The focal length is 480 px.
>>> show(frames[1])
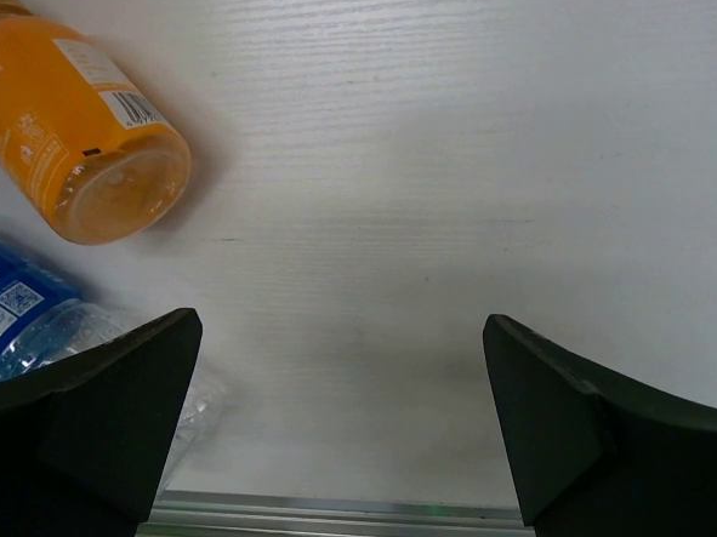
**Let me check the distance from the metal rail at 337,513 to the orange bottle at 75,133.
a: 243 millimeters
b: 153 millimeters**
a

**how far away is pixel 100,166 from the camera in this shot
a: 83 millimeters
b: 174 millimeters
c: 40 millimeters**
b

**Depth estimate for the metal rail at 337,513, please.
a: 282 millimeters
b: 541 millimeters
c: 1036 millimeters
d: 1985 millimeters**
a

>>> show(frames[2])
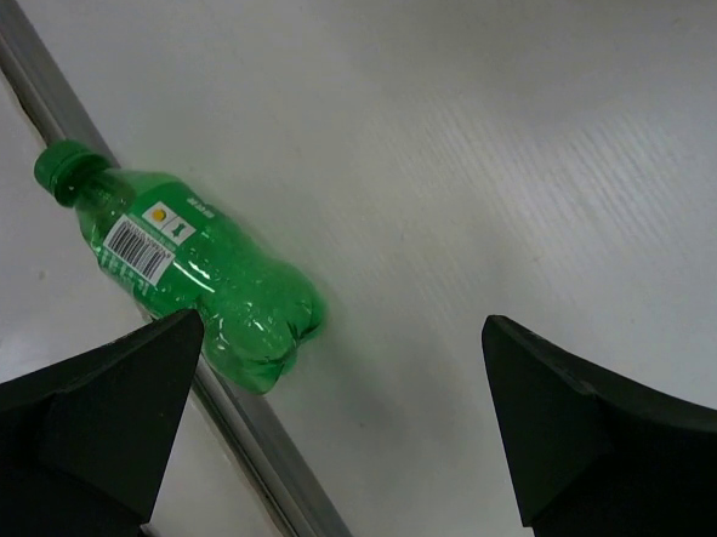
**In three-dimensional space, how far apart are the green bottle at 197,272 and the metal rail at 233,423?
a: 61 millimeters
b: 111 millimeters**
b

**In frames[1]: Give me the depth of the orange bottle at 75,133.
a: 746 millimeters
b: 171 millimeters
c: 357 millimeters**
b

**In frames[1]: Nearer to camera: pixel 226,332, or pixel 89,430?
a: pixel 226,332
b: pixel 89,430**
b

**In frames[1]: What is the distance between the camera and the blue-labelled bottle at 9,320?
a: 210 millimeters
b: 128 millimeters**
a

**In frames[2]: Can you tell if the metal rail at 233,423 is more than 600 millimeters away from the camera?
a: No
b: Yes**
a

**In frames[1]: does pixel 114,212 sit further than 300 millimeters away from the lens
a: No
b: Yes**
a

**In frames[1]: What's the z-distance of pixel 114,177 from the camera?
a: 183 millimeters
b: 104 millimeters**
a

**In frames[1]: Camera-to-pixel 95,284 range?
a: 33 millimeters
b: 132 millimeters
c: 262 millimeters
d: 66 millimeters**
c

